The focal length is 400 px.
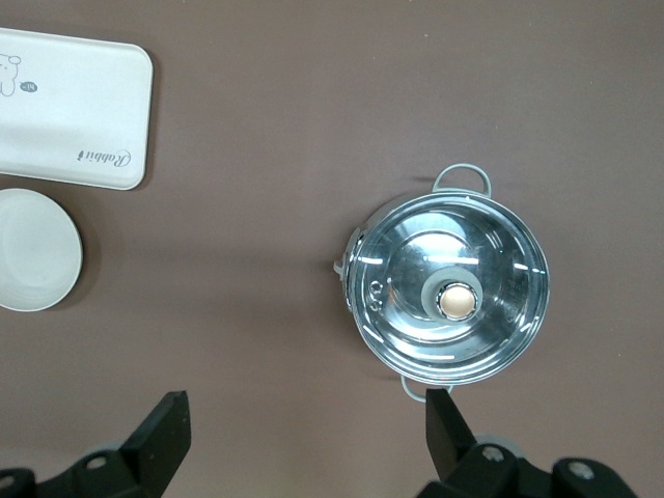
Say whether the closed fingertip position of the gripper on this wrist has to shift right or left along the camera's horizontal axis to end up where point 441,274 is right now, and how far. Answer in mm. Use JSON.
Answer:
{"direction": "right", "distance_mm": 132}

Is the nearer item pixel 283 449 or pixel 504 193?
pixel 504 193

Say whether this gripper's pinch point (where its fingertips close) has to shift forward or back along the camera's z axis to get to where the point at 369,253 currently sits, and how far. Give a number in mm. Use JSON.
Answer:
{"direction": "forward", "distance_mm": 342}

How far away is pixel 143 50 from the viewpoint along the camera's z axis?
609 millimetres

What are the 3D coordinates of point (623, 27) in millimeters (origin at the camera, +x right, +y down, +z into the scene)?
(408, -316, 564)

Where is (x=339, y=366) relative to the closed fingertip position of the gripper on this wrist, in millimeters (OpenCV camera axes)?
(19, 128, 485)

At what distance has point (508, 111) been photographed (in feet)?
1.926

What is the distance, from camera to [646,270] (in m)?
0.599

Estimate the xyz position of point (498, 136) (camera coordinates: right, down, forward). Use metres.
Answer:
(0.243, -0.169, 0.592)

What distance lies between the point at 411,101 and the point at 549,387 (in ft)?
1.621

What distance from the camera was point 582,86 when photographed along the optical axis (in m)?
0.576

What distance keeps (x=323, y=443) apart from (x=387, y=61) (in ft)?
2.010

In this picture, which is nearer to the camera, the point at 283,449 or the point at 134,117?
the point at 134,117

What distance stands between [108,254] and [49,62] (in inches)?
12.22

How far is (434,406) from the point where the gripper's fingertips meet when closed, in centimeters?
5.3

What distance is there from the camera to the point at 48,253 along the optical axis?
0.654 meters

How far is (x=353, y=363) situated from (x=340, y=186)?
11.14 inches

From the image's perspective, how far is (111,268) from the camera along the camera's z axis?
65.6 cm

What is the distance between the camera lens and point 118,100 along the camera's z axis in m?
0.620

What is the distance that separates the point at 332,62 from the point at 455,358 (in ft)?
1.506

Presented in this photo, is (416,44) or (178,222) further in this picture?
(178,222)

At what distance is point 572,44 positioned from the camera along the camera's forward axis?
571 mm

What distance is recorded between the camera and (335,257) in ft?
2.065

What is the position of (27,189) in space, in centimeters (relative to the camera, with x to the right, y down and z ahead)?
(-50.2, -10.0, 64.9)
